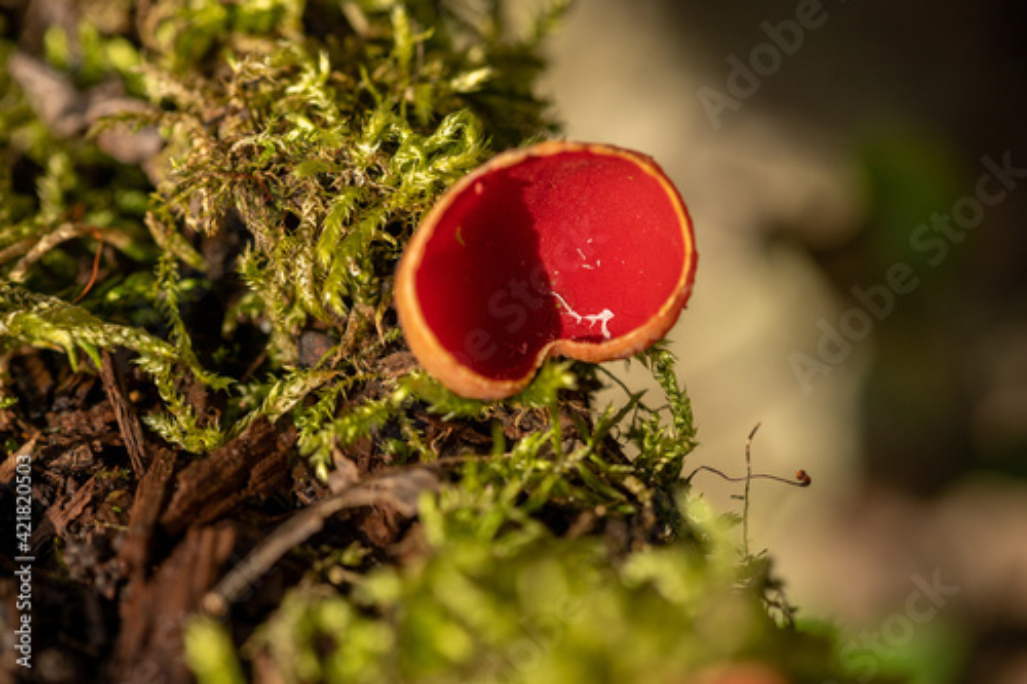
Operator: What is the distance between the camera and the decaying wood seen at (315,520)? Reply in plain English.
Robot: The z-distance from the camera to the decaying wood seen at (315,520) is 10.4 cm.
